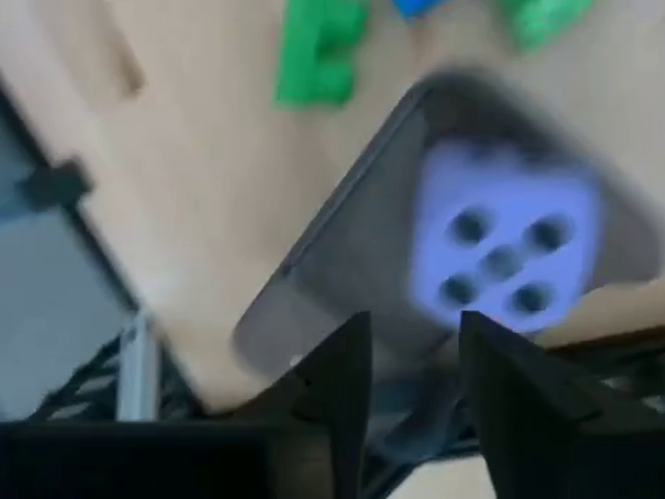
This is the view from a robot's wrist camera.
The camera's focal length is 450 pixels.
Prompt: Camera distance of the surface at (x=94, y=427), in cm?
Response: I'd estimate 4 cm.

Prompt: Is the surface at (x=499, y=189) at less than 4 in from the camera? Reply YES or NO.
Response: NO

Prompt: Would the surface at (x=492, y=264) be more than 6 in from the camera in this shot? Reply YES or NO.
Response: YES

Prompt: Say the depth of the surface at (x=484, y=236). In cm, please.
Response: Looks like 20 cm.

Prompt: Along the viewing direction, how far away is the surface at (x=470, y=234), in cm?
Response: I'd say 20 cm.

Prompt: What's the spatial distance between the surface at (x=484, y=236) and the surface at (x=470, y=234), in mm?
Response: It comes to 7 mm.

